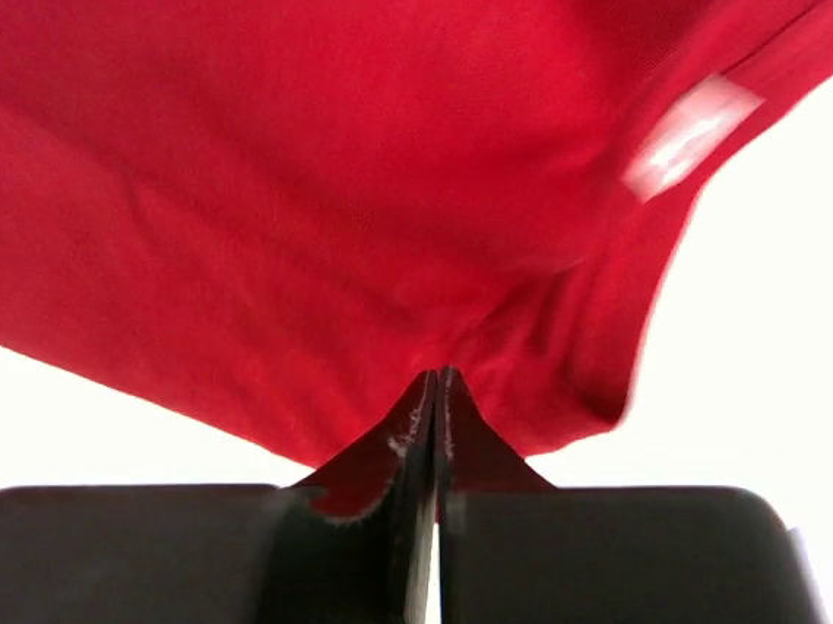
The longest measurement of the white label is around 0.04 metres.
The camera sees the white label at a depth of 0.16 metres.
